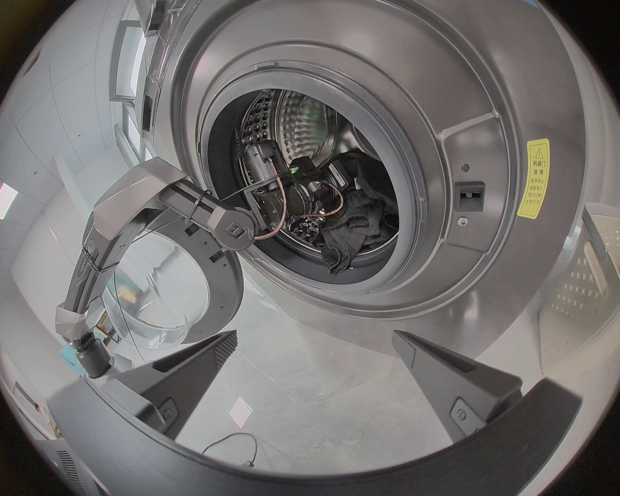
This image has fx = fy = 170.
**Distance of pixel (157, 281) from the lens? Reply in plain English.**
Pixel (157, 281) has a depth from the camera of 11 in.

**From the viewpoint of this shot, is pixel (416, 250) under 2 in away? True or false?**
False.

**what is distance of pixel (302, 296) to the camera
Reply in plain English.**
From the viewpoint of this photo, pixel (302, 296) is 15 in away.

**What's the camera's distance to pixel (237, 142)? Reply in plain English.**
Measured from the camera, pixel (237, 142) is 9 in away.

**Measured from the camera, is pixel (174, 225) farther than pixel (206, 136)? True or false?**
True.

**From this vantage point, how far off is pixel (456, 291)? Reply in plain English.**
The depth at pixel (456, 291) is 6 in.

